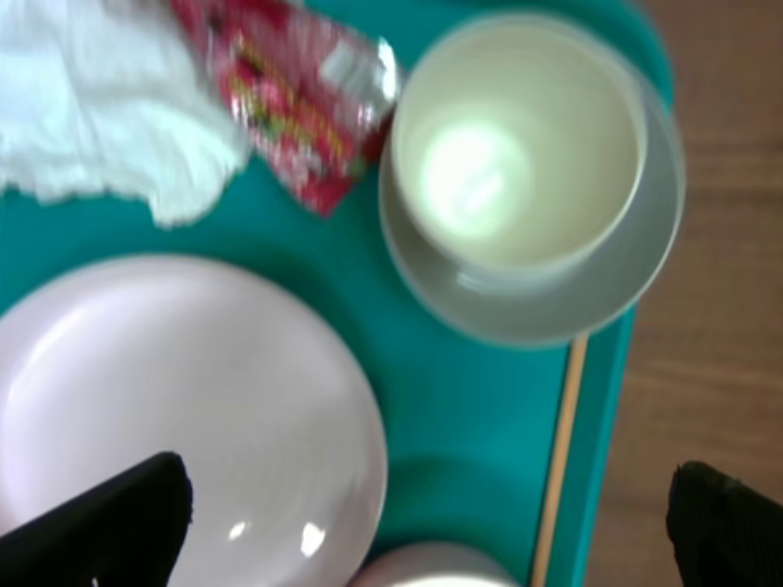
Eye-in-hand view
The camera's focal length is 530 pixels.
Is the gripper to the right or left of the tray located at (468,393) in the image?
left
In what sideways direction, relative to this photo, does the white napkin located at (62,79) have to be moved to line up with the gripper?
right
Toward which side of the frame must the white napkin located at (62,79) be moved to get to the red snack wrapper located at (305,75)? Say left or right.
right
Tell me: right or left, which direction moves the gripper toward the small plate located at (160,356)?
left
In the displayed image, does the red snack wrapper located at (305,75) lie down or up relative to the small plate located at (160,356)?
up
